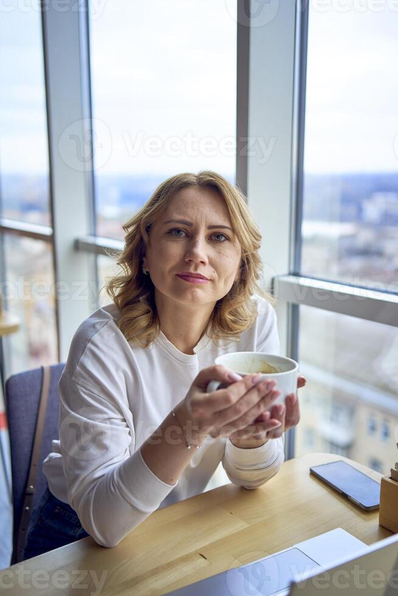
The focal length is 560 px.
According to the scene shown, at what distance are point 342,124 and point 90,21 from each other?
1.44 m

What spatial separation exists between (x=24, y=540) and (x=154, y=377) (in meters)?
0.58

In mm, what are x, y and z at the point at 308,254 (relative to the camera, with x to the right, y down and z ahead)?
(324, -128, 1640)

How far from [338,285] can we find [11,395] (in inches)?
35.5

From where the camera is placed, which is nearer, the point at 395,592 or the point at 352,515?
the point at 395,592

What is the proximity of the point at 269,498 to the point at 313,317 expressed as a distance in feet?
2.19

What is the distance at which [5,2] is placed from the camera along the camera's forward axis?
2.78 m

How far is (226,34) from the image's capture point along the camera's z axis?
177 cm

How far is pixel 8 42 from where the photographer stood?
299 cm

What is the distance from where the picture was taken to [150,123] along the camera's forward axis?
7.13 feet

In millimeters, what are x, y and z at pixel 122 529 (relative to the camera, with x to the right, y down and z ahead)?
(-130, 393, 943)

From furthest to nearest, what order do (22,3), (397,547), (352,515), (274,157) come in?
(22,3) → (274,157) → (352,515) → (397,547)

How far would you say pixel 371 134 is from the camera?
1.45 m

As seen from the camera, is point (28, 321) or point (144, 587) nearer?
point (144, 587)

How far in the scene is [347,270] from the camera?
1.54 metres

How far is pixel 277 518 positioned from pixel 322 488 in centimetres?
15

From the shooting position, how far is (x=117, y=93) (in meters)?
2.33

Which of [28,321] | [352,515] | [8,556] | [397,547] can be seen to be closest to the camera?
[397,547]

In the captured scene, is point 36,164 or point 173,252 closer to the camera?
point 173,252

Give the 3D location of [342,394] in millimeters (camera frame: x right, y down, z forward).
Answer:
(423, 285, 1643)

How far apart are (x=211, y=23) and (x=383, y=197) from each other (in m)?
0.87

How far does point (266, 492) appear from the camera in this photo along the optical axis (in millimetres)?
1129

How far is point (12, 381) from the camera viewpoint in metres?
1.40
